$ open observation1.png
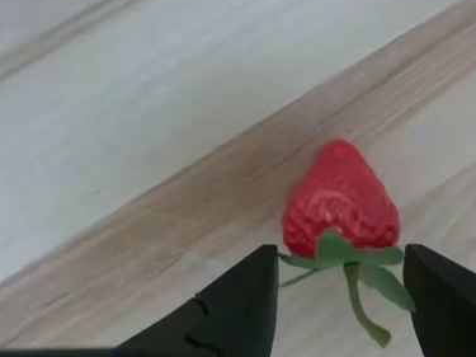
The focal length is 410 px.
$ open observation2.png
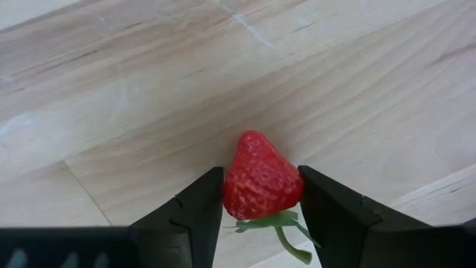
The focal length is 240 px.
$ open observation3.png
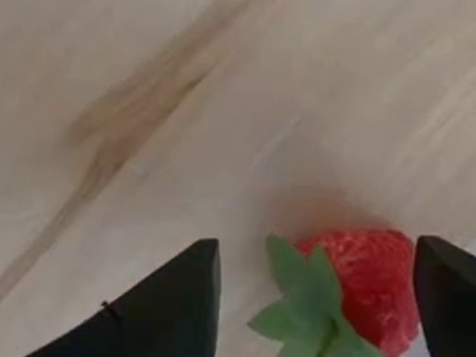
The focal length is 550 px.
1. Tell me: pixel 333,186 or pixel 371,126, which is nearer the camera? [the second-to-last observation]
pixel 333,186
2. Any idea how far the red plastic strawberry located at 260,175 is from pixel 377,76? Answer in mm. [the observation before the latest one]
73mm
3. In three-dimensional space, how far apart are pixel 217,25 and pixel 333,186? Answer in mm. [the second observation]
71mm
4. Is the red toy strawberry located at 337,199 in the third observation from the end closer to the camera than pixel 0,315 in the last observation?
yes
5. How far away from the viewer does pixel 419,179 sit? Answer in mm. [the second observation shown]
135mm
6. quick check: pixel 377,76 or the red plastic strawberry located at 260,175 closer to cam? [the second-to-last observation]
the red plastic strawberry located at 260,175
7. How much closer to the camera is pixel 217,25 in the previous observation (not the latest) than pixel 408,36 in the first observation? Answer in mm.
26mm
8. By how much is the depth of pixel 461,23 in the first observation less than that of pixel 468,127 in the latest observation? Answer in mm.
22mm
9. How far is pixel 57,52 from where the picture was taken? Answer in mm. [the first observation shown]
114mm
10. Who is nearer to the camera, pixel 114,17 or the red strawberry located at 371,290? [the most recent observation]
pixel 114,17
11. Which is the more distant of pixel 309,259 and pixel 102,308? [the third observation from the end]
pixel 102,308
